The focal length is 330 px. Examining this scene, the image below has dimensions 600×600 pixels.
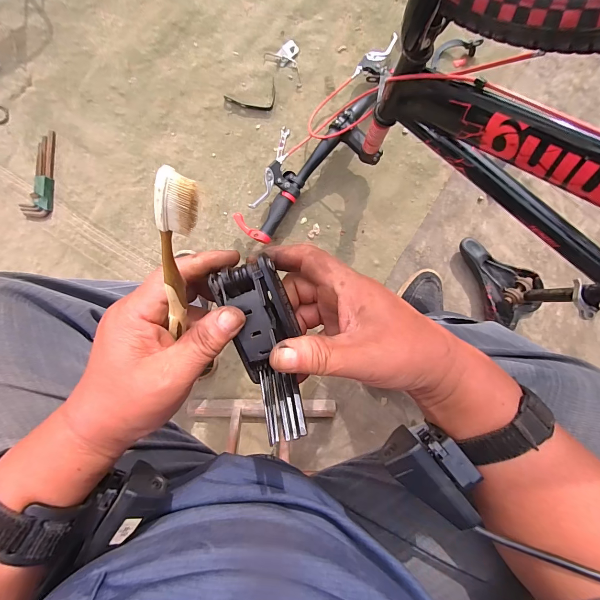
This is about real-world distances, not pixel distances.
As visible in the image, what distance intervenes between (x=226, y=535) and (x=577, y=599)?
0.732 feet

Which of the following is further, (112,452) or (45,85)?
(45,85)

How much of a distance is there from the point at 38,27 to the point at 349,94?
2.070 ft

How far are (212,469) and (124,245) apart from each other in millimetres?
573

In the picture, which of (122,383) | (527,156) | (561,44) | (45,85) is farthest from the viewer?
(45,85)

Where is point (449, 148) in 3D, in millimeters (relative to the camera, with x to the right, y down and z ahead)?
(219, -223, 479)

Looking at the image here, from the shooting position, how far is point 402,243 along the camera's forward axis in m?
0.730

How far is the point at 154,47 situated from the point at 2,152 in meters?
0.379

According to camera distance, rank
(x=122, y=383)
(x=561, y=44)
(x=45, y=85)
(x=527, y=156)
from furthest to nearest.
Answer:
(x=45, y=85) > (x=527, y=156) > (x=561, y=44) > (x=122, y=383)

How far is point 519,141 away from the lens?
0.383 metres

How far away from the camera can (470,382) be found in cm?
20.8

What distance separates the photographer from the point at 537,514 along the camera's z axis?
0.677ft

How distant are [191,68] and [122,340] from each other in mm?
704

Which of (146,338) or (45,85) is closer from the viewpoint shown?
(146,338)

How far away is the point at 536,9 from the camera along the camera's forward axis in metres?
0.272

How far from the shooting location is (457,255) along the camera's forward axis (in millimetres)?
731

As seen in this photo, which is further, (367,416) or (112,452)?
(367,416)

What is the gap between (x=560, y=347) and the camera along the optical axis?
759 mm

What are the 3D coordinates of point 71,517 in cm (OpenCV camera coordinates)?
(-14.1, 13.4, 20.1)

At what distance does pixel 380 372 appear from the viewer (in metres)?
0.194

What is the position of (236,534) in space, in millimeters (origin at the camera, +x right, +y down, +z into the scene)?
(-44, 162, 224)

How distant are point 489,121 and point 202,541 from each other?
0.508m

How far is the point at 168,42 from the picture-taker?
2.178ft
